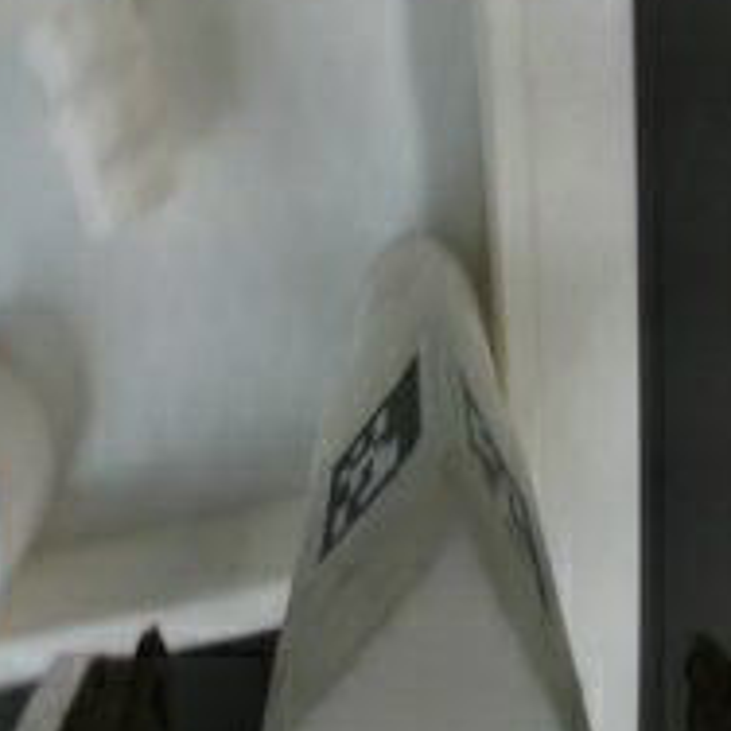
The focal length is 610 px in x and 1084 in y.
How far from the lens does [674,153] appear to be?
14.7cm

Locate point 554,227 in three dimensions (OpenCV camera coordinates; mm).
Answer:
(38, -16, 122)

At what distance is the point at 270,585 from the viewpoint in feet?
0.480

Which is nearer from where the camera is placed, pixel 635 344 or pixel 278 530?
pixel 635 344

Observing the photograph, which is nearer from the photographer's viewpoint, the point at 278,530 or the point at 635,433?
the point at 635,433

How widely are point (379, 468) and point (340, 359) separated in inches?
3.04

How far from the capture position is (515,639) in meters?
0.067

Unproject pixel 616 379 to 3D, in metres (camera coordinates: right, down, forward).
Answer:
(0.053, 0.002, 0.127)

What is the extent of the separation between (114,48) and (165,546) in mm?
75

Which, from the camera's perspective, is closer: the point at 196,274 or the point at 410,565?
the point at 410,565

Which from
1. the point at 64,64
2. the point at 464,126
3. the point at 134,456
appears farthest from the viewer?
the point at 134,456

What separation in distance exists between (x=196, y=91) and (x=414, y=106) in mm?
51

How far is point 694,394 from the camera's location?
0.159 metres

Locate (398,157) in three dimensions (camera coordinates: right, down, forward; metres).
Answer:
(0.008, -0.028, 0.147)

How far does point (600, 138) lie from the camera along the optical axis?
0.118 metres

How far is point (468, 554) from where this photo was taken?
0.213 feet

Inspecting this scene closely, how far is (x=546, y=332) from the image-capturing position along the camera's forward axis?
12.7 centimetres

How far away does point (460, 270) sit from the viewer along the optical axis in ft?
0.482

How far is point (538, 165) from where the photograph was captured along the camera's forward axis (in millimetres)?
120

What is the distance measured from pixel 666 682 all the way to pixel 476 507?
139 millimetres

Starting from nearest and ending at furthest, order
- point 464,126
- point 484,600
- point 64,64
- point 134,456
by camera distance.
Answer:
point 484,600
point 64,64
point 464,126
point 134,456

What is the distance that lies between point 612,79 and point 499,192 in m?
0.024

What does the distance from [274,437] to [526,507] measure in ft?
0.285
